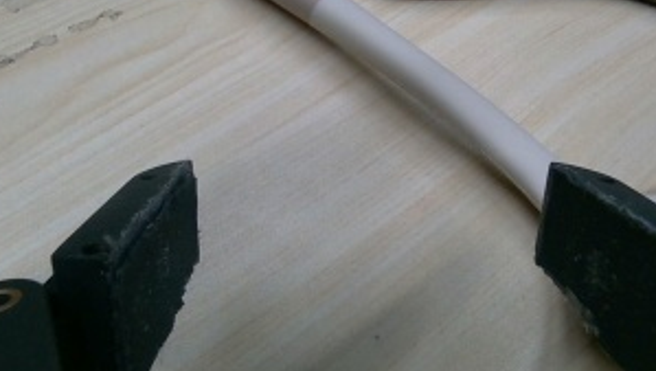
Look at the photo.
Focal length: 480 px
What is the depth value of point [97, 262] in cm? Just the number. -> 6.4
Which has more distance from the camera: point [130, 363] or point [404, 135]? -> point [404, 135]
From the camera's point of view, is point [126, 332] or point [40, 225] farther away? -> point [40, 225]
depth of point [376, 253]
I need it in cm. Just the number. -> 13.5
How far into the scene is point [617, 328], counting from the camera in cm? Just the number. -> 7.6
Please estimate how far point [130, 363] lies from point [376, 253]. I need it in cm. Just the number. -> 7.8
